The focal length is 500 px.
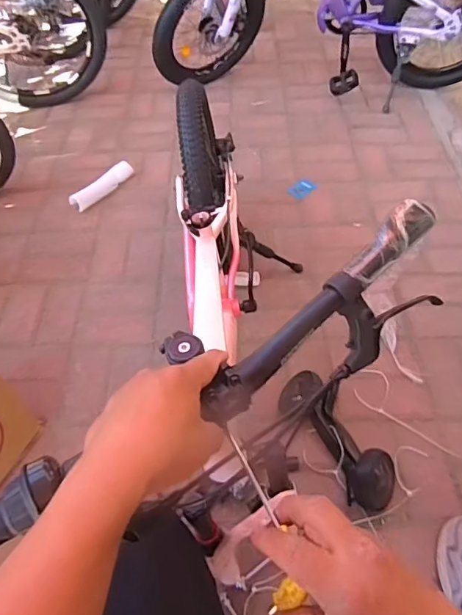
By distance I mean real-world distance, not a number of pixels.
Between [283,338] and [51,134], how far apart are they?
1545 mm

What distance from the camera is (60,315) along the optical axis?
123.0 centimetres

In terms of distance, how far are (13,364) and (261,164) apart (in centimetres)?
93.4

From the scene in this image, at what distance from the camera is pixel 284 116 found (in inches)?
67.47

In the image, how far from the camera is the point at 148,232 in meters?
1.397

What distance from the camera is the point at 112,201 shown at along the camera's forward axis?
147.9 cm

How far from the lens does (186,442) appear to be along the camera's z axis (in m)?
0.369

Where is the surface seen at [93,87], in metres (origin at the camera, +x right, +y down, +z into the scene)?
(-0.526, -0.841, 1.845)

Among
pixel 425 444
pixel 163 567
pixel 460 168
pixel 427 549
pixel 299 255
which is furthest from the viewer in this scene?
pixel 460 168

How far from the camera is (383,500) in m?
0.948

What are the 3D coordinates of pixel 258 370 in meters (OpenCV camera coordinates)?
(0.024, 0.055, 0.443)

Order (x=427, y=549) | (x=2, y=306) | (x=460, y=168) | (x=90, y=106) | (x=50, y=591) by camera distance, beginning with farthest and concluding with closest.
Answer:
(x=90, y=106) → (x=460, y=168) → (x=2, y=306) → (x=427, y=549) → (x=50, y=591)

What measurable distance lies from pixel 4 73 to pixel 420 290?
1.673 metres

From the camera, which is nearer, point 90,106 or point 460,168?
point 460,168

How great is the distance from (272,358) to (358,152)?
1.333m

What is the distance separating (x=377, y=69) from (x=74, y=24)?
1229 millimetres

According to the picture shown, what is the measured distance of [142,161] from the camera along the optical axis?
63.85 inches

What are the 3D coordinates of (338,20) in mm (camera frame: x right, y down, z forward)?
(359, -964, 1639)

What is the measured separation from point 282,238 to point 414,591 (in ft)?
3.722

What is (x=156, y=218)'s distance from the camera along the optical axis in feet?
4.689

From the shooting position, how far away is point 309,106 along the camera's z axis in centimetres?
175.2
